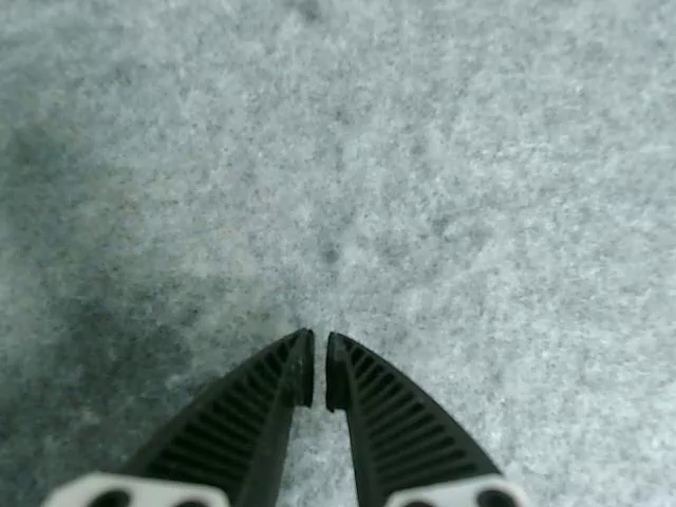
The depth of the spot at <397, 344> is 13.4 cm.
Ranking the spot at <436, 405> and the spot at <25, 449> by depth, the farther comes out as the spot at <25, 449>.
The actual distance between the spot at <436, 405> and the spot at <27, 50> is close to 15.5 cm.
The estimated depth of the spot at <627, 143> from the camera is 14.3 cm.
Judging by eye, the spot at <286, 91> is 14.4 cm from the camera.
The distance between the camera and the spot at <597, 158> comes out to 14.3 cm.
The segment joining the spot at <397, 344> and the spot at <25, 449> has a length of 10.5 cm.
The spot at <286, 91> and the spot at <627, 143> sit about 10.4 cm from each other.
